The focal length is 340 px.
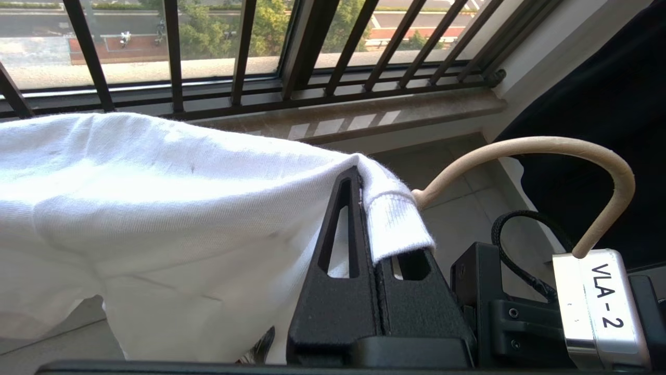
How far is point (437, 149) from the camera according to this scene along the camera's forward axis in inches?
56.79

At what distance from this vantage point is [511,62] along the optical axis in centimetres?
117.8

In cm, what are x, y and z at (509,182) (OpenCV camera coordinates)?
(72.7, -4.2, 139.8)

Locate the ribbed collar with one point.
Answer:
(389,218)

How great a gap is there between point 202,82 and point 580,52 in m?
1.12

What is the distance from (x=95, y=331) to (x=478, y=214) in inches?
51.37

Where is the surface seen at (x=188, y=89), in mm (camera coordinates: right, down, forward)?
(-339, -238, 786)

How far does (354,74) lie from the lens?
98.6 centimetres

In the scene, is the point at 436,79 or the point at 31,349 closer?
the point at 31,349

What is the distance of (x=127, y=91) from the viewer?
0.73 m

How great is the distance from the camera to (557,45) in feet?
3.40

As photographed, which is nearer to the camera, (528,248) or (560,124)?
(560,124)

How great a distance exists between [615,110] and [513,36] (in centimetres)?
62.0

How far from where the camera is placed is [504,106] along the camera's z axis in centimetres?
126.6

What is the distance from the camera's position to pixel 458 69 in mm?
1157

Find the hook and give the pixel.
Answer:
(547, 149)

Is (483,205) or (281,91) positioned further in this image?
(483,205)

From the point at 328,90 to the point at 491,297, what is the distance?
0.80 metres

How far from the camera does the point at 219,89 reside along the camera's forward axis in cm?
81.2
